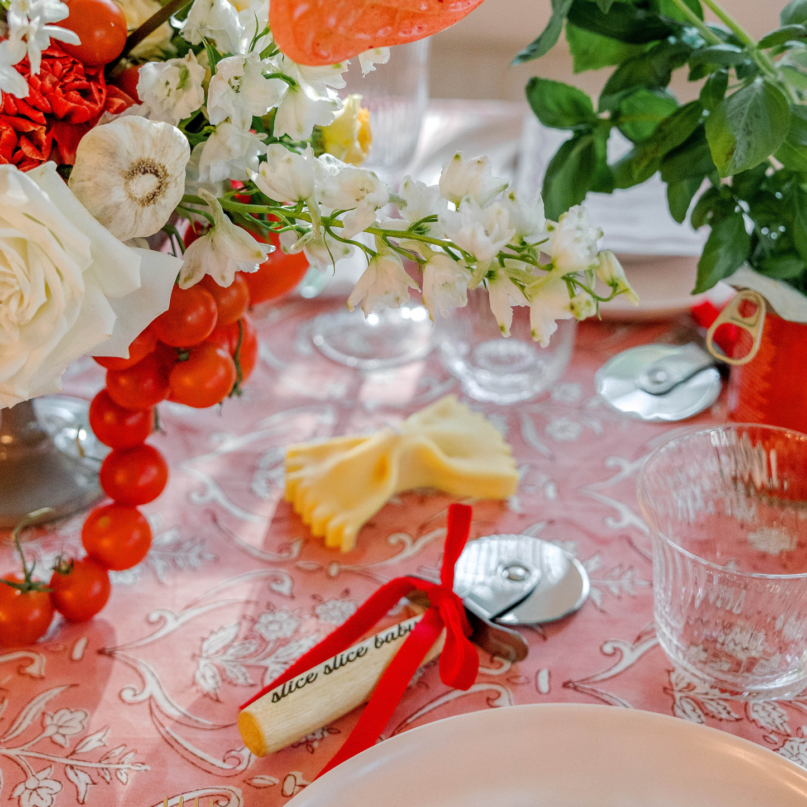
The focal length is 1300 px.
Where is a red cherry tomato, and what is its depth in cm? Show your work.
Position in the image: (275, 273)
Edge pixels: (249, 304), (300, 253)
Size in the image = √((300 − 249)² + (304 − 253)²) = 72 px
Real size ≈ 3.8 cm
Depth = focal length × real size / size in the image = 1300 × 3.8 / 72 = 68.6 cm
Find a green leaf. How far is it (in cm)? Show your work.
Position in the image: (747, 127)
Edge pixels: (717, 170), (777, 87)
Size in the image = √((777 − 717)² + (170 − 87)²) = 102 px
Real size ≈ 4.7 cm
Depth = focal length × real size / size in the image = 1300 × 4.7 / 102 = 59.9 cm
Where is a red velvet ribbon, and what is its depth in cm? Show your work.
Position in the image: (413, 645)
Edge pixels: (321, 773), (469, 507)
Size in the image = √((469 − 321)² + (773 − 507)²) = 304 px
Real size ≈ 14.3 cm
Depth = focal length × real size / size in the image = 1300 × 14.3 / 304 = 61.2 cm
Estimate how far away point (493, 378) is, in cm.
84.2
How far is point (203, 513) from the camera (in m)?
0.729
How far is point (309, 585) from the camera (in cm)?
67.8
